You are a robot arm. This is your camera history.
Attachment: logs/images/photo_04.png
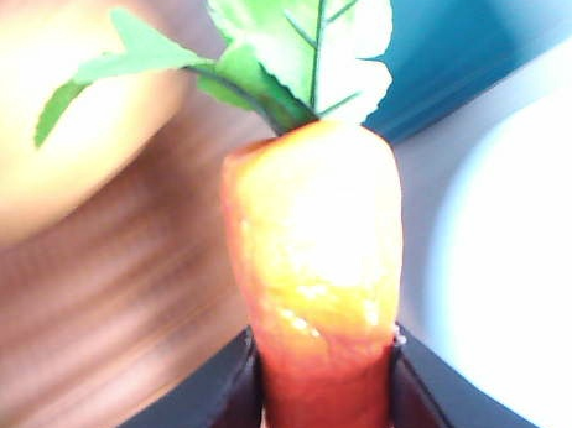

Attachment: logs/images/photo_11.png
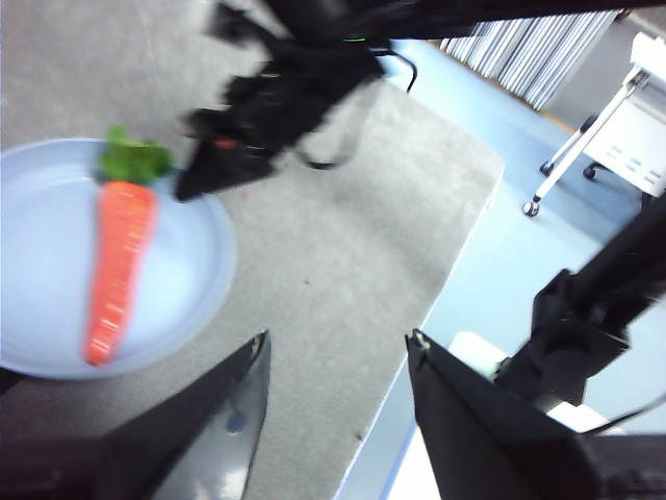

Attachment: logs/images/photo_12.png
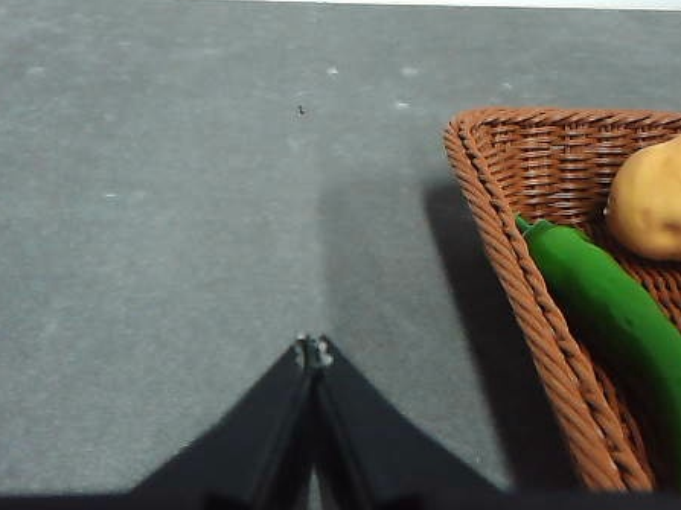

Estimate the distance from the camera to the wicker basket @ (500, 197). 11.6 inches
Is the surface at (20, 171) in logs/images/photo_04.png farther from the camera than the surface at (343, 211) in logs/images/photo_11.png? no
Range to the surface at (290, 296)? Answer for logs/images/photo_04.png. 4.0 inches
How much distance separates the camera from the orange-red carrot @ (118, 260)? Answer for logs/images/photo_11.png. 15.5 inches
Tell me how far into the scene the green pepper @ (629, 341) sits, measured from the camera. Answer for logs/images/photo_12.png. 10.6 inches
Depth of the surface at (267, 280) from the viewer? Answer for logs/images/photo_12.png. 13.4 inches
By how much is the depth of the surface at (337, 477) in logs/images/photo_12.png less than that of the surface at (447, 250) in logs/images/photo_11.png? 20.9 inches
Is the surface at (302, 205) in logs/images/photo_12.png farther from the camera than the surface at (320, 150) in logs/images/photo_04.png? yes
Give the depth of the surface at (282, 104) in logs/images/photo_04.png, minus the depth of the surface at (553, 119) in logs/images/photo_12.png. -10.3 inches
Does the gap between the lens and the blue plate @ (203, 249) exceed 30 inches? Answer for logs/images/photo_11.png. no
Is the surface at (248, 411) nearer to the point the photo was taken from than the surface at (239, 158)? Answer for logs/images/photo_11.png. yes
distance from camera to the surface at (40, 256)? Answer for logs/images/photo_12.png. 13.5 inches
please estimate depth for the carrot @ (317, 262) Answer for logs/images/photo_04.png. 3.9 inches
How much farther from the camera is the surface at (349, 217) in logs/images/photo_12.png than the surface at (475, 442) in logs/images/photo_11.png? 12.0 inches
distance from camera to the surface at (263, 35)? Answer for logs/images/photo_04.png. 4.1 inches
